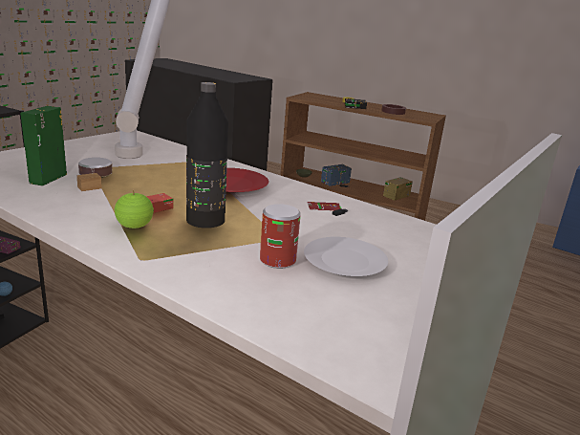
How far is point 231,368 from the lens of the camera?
2.072 metres

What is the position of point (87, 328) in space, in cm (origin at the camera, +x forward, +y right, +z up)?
(224.0, -88.1, -48.2)

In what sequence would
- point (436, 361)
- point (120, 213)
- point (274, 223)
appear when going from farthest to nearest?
point (120, 213) > point (274, 223) > point (436, 361)

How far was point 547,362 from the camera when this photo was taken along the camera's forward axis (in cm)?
226.3

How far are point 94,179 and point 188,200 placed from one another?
314 mm

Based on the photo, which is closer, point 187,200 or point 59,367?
point 187,200

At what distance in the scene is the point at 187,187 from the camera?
1128 millimetres

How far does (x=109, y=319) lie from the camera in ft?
7.576

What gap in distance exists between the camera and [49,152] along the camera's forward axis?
129.7 centimetres

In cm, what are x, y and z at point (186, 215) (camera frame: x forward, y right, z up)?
(116.1, -23.4, 0.5)

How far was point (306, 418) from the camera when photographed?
185.5 centimetres

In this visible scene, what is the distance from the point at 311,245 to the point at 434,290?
52.8cm

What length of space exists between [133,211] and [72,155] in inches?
23.50

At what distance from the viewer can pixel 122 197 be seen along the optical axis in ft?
3.571

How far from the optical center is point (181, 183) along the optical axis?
1396 mm

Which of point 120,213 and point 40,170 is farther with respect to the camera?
point 40,170

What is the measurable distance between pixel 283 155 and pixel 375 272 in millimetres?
1508
